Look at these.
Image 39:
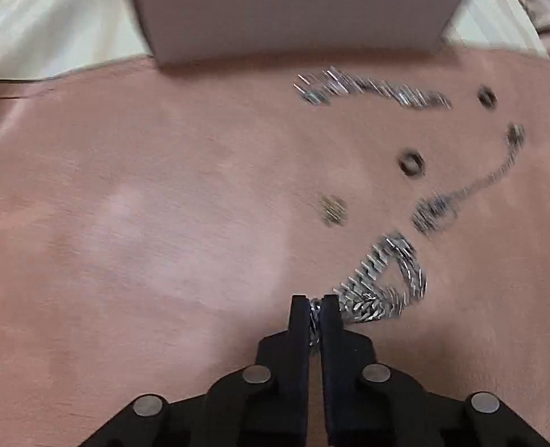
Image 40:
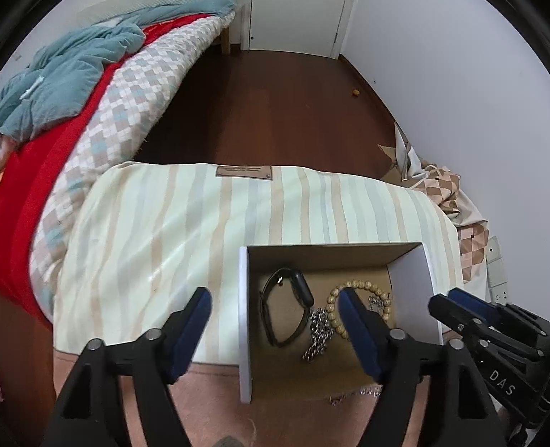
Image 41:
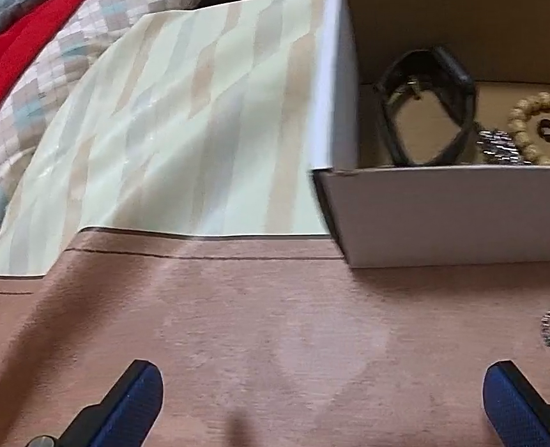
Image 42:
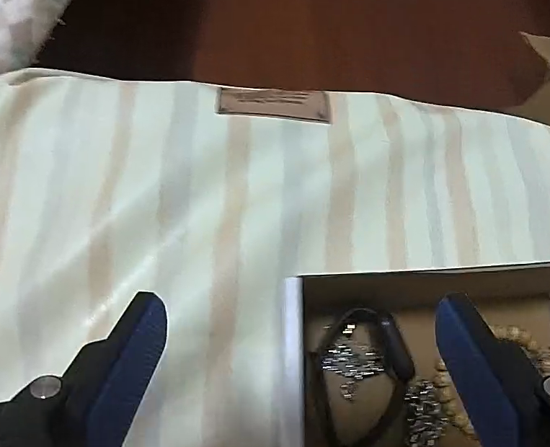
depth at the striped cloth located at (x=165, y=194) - 25.2 centimetres
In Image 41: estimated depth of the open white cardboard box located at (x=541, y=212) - 10.6 centimetres
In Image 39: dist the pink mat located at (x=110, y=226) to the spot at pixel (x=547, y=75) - 33.0 centimetres
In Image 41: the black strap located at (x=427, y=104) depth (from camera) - 19.6 centimetres
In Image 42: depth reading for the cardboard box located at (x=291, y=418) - 15.5 centimetres
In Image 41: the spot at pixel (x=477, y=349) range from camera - 13.2 centimetres
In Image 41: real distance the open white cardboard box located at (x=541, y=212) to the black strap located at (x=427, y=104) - 10.9 centimetres
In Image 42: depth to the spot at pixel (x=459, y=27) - 96.5 centimetres
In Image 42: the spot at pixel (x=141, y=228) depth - 24.3 centimetres
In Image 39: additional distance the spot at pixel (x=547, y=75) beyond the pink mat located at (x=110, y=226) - 4.9 centimetres
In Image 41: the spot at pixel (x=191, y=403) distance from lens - 15.4 centimetres
